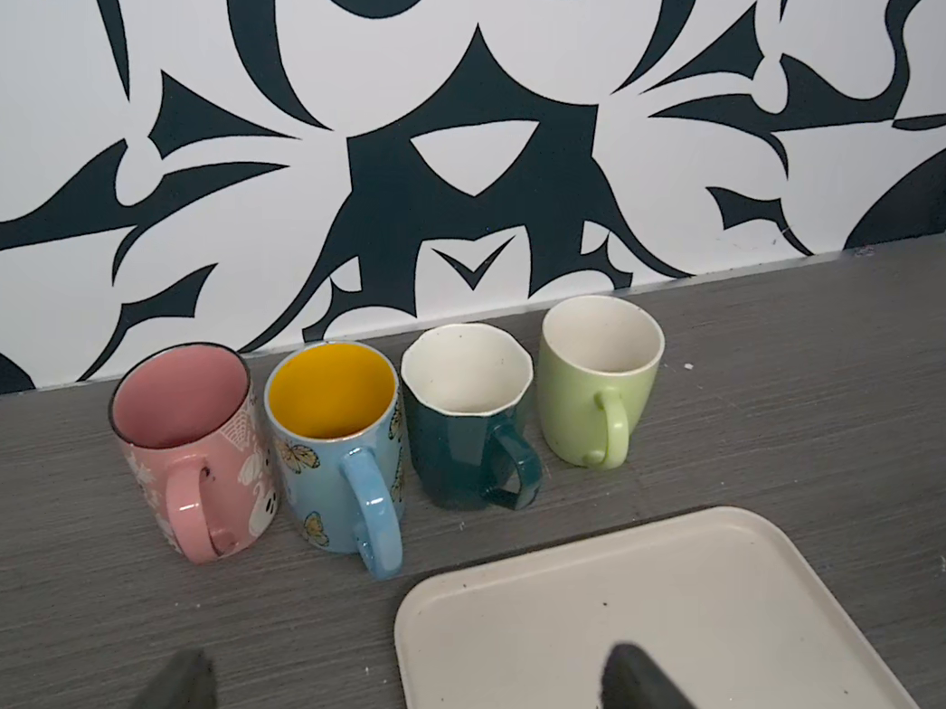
> Rotate this image 180 degrees: would the mug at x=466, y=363 then appear higher than the handle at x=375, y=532?
no
> Reading the image line by line, starting at the top like a page of text, which of the handle or the mug comes earlier?
the mug
